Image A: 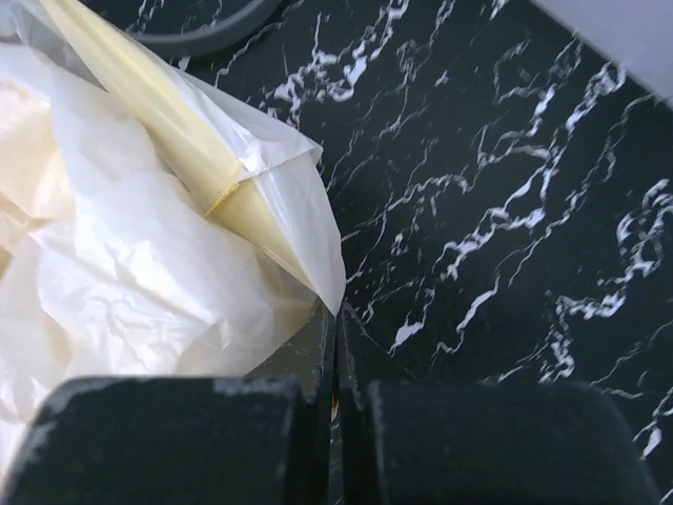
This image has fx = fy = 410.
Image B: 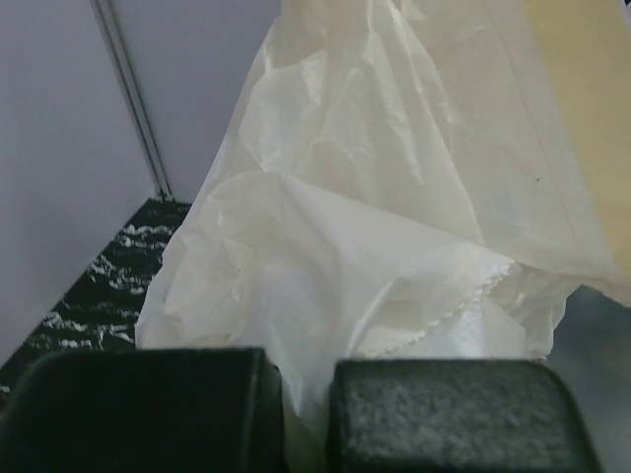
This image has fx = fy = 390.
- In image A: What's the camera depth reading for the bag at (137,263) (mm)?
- I'd estimate 116 millimetres.
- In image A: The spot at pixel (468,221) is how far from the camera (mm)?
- Maybe 382 millimetres.
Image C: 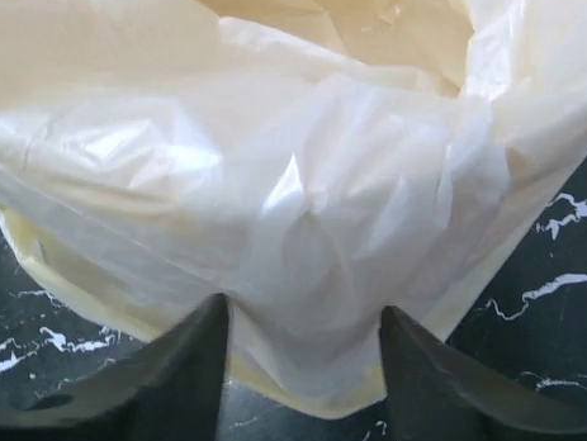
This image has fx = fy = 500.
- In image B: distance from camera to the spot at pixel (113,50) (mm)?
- 763 millimetres from the camera.
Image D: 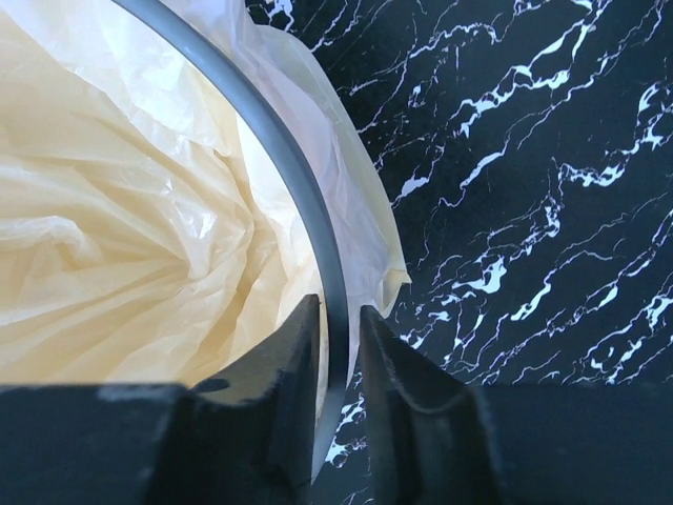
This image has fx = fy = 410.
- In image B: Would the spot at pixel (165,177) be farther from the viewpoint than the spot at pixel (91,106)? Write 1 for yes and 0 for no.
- 1
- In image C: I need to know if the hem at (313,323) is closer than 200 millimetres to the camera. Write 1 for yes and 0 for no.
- 1
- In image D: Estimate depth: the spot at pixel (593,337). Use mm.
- It's 439 millimetres away.
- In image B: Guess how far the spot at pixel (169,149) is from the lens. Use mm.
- Depth: 926 millimetres.
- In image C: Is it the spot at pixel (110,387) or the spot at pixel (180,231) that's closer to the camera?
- The spot at pixel (110,387) is nearer the lens.
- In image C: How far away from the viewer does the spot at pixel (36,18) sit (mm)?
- The depth is 140 millimetres.
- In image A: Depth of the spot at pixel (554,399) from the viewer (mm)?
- Roughly 33 millimetres from the viewpoint.
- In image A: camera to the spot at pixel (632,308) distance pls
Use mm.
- Roughly 381 millimetres from the viewpoint.
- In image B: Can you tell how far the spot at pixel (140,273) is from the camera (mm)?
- Estimated at 792 millimetres.
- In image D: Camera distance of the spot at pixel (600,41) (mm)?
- Around 367 millimetres.
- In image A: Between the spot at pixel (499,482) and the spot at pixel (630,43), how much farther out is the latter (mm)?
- 358 millimetres, approximately.
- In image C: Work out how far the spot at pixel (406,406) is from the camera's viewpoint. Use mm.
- It's 106 millimetres away.
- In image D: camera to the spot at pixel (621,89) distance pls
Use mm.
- Roughly 378 millimetres.
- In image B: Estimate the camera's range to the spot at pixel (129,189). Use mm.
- Roughly 902 millimetres from the viewpoint.
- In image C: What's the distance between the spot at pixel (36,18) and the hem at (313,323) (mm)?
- Approximately 113 millimetres.
